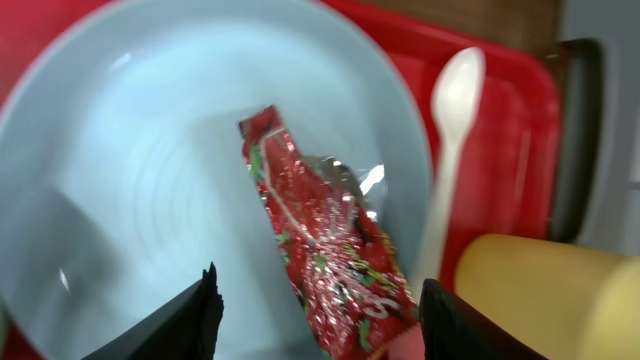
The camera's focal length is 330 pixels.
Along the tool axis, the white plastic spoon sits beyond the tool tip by 5 inches.
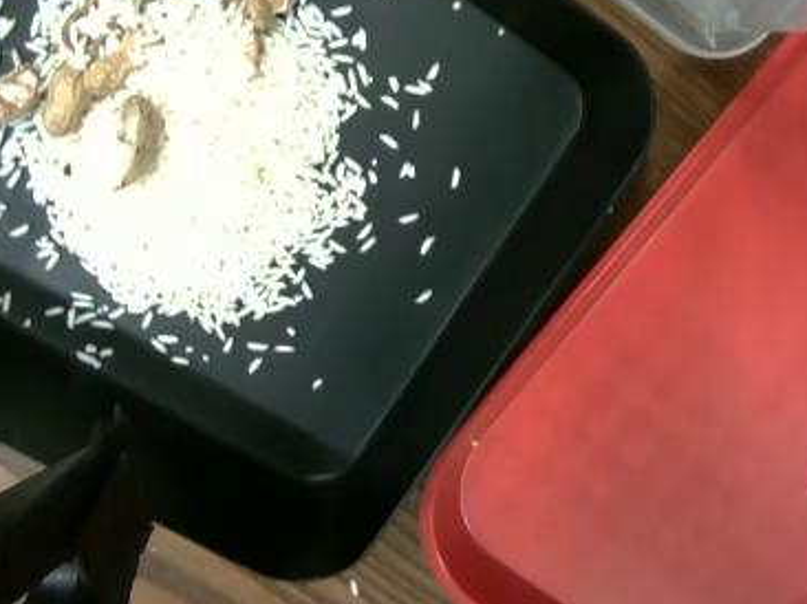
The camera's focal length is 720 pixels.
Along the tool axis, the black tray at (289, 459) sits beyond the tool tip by 4 inches.
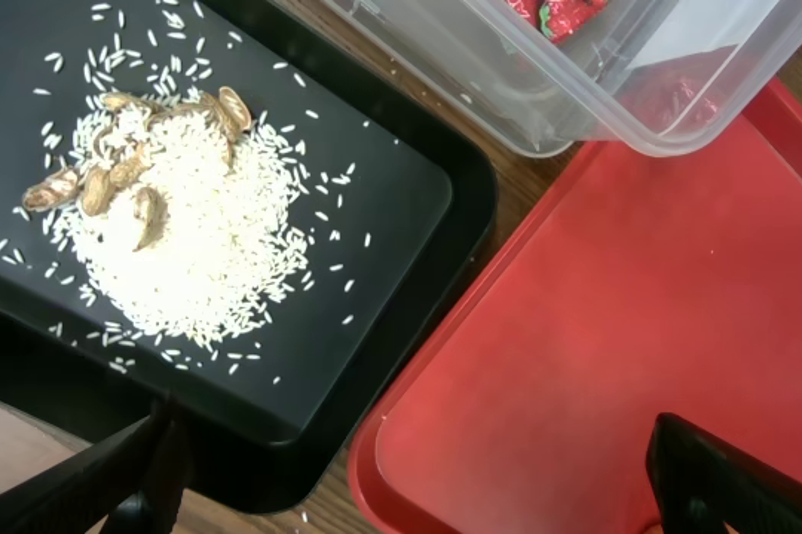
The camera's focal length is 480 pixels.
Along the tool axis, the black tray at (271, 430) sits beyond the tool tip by 4 inches.
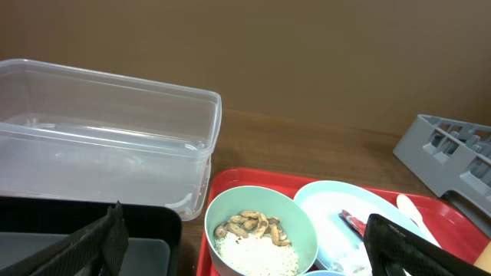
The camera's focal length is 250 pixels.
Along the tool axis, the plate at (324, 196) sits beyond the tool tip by 9 inches.
